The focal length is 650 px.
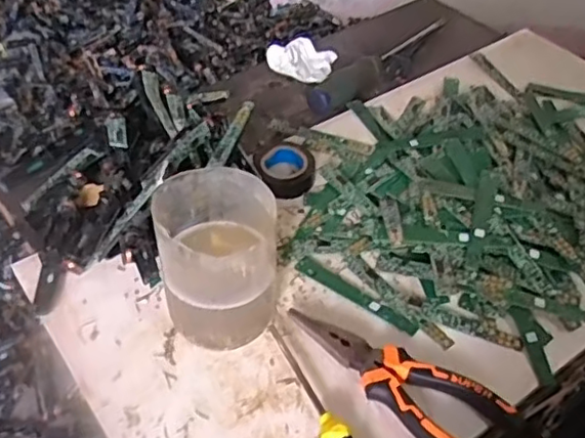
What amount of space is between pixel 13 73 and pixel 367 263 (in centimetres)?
105.4

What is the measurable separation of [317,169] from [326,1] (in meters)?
0.93

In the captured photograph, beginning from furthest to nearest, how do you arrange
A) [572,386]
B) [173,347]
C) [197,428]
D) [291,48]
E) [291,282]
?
[572,386]
[291,48]
[291,282]
[173,347]
[197,428]

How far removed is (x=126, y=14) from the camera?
137.6 centimetres

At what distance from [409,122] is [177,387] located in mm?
328

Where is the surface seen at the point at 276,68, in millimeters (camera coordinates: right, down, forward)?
(-17, -155, 664)

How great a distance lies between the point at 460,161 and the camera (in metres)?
0.54

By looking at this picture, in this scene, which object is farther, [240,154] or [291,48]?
[291,48]

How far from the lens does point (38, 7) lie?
4.589 ft

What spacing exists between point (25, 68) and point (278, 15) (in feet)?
1.76

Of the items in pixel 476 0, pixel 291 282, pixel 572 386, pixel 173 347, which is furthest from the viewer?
pixel 476 0

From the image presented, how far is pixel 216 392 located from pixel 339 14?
1.13m

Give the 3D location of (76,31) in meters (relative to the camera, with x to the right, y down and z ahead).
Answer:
(-0.470, -0.409, 1.391)

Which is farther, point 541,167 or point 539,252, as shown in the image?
point 541,167

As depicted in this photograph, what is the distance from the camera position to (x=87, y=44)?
1.36m

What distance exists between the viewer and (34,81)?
1.28m

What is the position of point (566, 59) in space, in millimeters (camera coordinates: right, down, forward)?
(278, -162, 666)

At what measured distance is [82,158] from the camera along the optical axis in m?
0.54

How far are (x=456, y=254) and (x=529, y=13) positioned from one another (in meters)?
0.97

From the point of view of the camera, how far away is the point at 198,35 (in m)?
1.36

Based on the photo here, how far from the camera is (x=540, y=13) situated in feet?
4.15

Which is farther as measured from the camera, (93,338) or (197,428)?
(93,338)

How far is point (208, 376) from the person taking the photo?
1.377 feet
